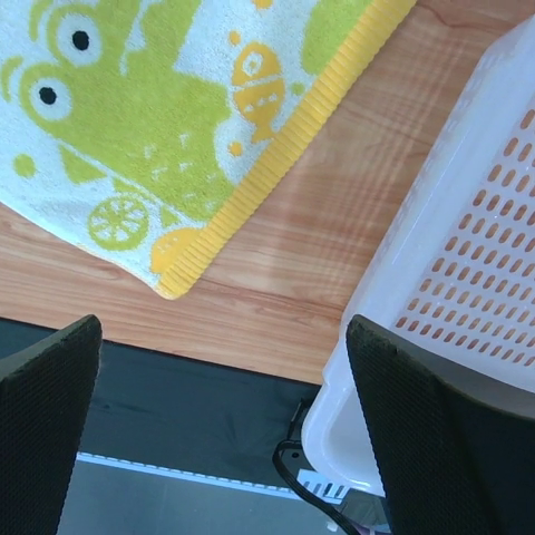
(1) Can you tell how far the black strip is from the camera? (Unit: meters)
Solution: approximately 0.342 m
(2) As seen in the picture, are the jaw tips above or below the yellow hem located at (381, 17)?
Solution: below
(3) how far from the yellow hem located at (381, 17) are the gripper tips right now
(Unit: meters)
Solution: approximately 0.181 m
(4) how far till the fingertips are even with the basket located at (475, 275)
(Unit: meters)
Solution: approximately 0.096 m
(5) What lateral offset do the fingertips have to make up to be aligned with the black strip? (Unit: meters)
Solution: left by 0.045 m
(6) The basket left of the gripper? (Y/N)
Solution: N
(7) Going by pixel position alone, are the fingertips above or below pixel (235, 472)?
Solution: above
